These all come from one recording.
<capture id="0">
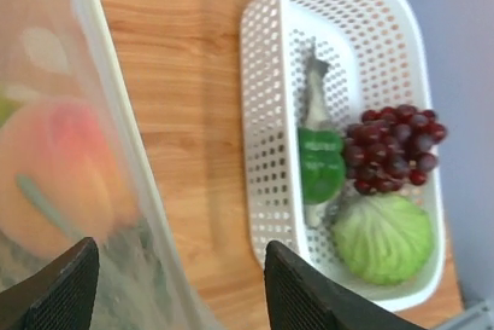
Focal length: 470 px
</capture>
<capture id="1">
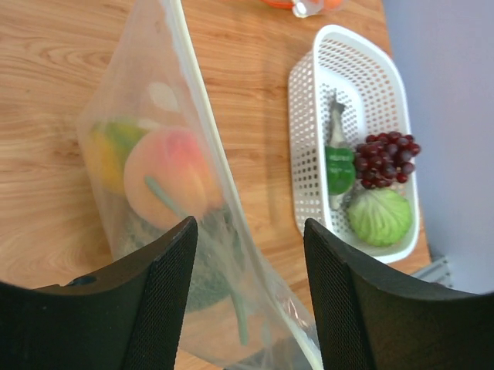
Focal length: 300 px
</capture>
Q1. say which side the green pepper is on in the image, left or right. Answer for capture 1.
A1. Right.

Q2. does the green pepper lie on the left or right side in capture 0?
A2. Right.

